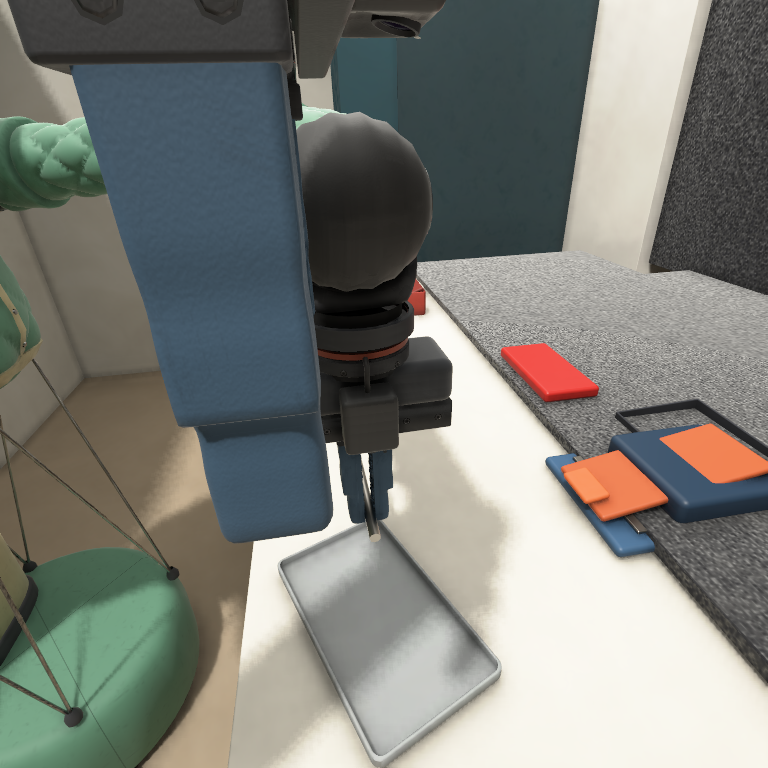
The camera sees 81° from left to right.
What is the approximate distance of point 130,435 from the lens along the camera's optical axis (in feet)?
6.635

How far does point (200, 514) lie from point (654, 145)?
1881 millimetres

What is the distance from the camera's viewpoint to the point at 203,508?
5.237ft

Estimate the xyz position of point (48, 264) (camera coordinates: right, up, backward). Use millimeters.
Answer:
(-1682, 599, -2256)

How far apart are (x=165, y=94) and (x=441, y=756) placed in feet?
1.326

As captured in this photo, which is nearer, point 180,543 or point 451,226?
point 180,543

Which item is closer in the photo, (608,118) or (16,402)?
(608,118)

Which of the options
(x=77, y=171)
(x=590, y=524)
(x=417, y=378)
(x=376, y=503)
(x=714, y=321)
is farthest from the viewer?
(x=714, y=321)

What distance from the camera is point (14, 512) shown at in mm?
1612

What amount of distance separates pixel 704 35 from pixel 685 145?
0.854 ft

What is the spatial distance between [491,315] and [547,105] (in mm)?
1107

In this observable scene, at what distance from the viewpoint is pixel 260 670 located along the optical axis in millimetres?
374

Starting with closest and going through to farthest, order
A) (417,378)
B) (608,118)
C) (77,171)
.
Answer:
1. (417,378)
2. (77,171)
3. (608,118)

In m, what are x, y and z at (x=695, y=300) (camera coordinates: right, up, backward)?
(0.751, 0.201, -1.085)

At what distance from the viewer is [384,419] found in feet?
0.836

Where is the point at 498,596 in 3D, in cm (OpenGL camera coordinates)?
(10.9, -20.2, -42.7)

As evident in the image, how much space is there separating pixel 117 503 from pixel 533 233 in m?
1.919

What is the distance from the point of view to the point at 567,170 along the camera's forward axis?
5.792ft

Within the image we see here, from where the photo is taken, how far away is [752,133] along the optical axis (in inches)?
43.24

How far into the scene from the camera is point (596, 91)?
1.588m

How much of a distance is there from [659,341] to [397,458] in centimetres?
61.3

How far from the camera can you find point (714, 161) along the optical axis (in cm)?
120.8
